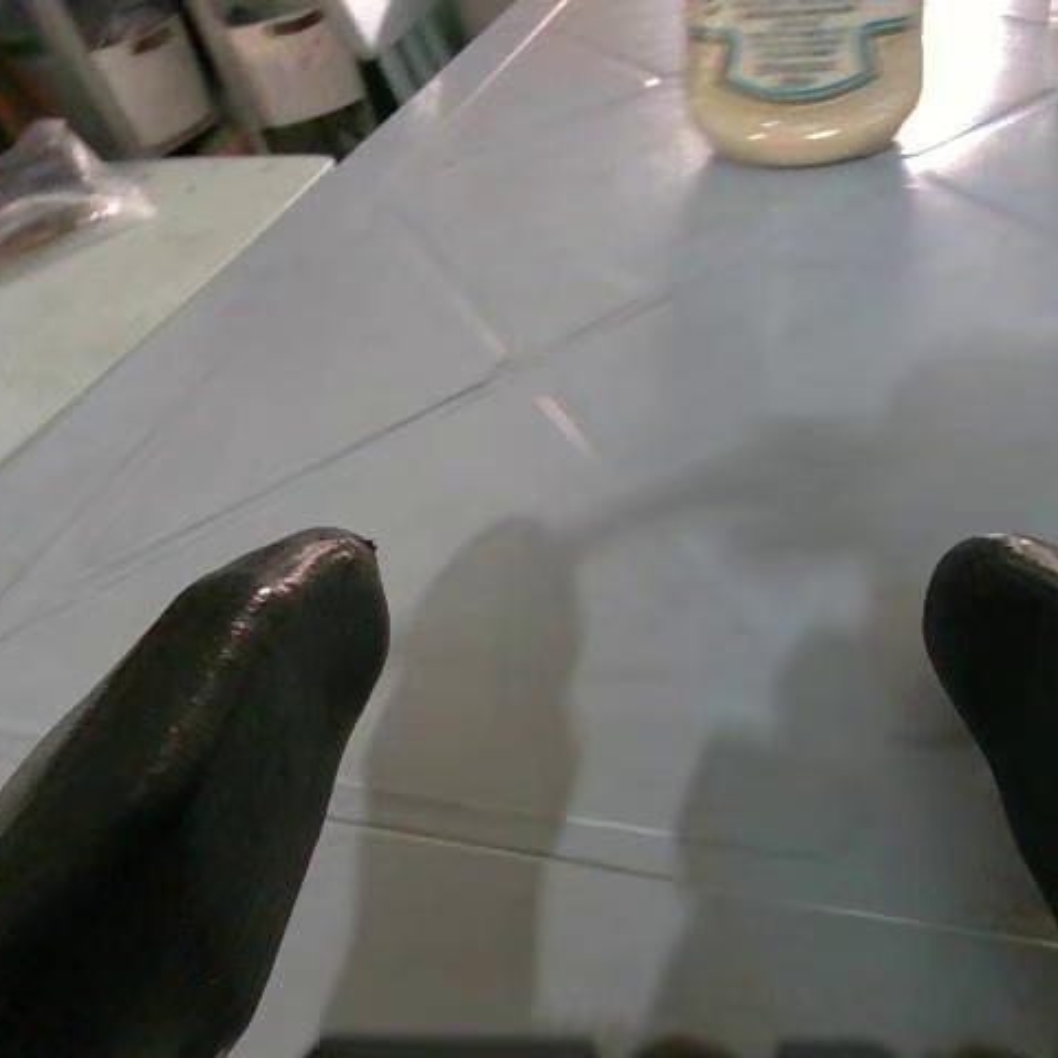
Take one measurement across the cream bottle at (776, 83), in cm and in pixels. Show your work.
Actual span ~ 5.6 cm
Opposite edges: (686, 83), (920, 83)
Span in the image = 920 - 686 = 234 px
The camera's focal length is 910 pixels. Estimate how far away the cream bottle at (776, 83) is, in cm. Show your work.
Distance from the camera = focal length * actual span / span in the image = 910 * 5.6 / 234 = 21.8 cm
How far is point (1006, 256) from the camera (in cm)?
18.6
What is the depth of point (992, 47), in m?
0.266
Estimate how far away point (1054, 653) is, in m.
0.079
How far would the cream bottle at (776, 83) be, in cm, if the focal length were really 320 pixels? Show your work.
Distance from the camera = focal length * actual span / span in the image = 320 * 5.6 / 234 = 7.7 cm
